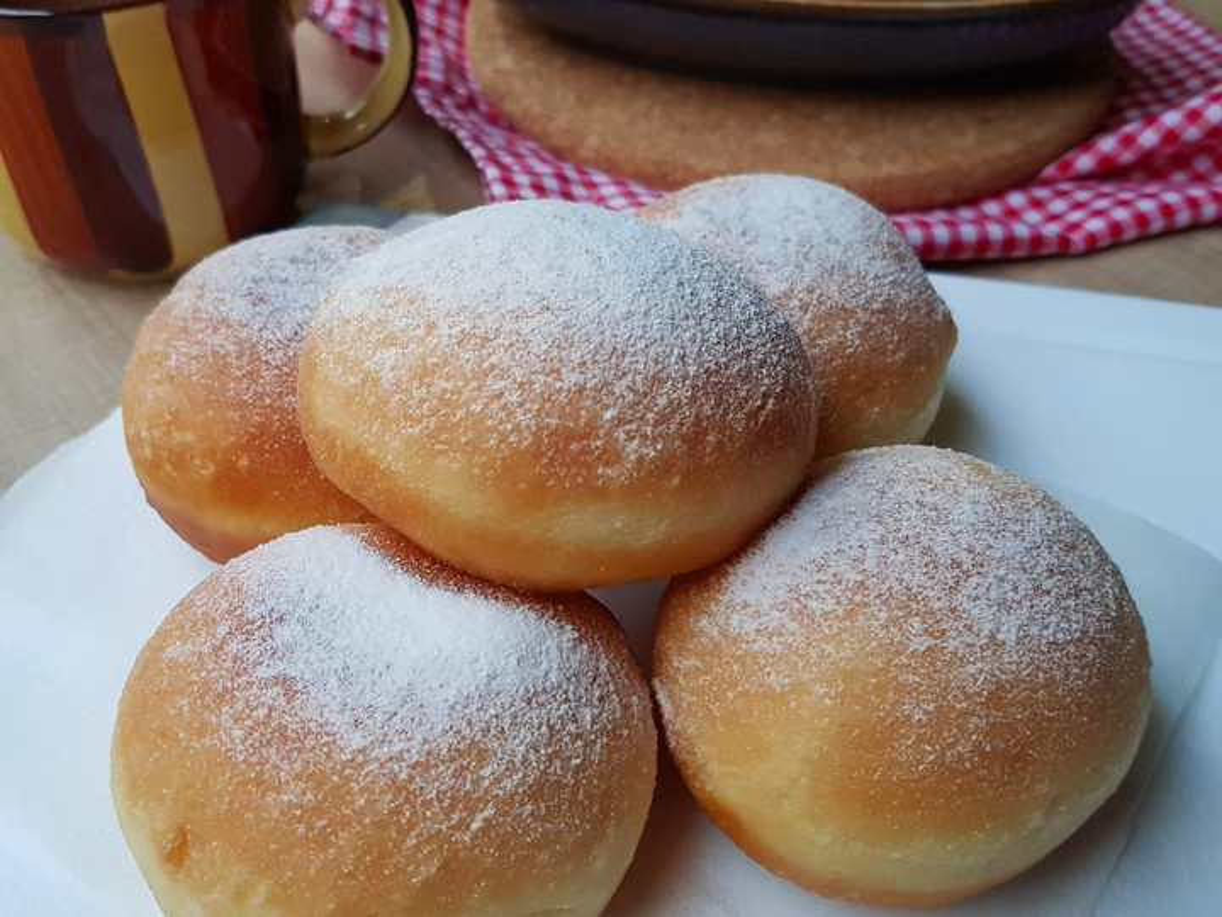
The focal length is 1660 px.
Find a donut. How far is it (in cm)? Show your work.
Position in the image: (559, 394)
Edges: (304, 359), (813, 435)
Size in pixels = √((813 - 304)² + (435 - 359)²) = 515 px
Actual size ≈ 8.3 cm
Distance from the camera = focal length · actual size / size in pixels = 1660 · 8.3 / 515 = 26.8 cm
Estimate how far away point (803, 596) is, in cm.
26.6
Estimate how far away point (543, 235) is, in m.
0.283
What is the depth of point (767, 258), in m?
0.321
